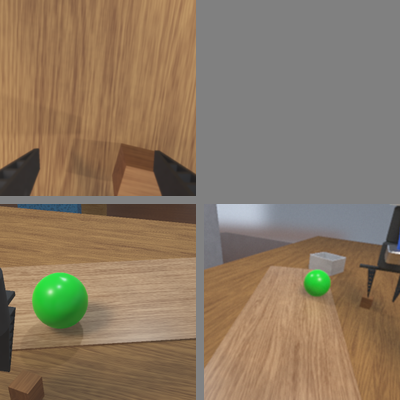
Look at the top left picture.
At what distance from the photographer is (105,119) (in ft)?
0.487

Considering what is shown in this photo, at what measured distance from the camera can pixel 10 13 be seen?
135 mm

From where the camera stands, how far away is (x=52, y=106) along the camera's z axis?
0.147 metres

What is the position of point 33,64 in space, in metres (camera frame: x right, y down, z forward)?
(-0.040, -0.021, 0.141)

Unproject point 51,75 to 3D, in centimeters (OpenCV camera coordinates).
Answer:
(-2.9, -1.4, 14.3)

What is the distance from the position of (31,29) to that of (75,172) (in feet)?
0.315

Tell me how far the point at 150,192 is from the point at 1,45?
12.0 cm

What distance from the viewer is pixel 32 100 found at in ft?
0.480

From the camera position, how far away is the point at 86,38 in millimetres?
138

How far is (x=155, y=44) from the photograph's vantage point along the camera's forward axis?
0.454 ft

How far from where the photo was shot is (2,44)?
0.456 feet

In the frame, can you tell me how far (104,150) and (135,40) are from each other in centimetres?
7.3

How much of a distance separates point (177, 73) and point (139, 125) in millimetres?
39

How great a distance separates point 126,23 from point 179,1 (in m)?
0.032

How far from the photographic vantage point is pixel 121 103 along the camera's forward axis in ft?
0.479

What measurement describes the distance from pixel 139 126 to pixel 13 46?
93mm

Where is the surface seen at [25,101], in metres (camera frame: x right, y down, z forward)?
(-0.046, 0.002, 0.146)

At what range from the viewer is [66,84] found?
0.144m
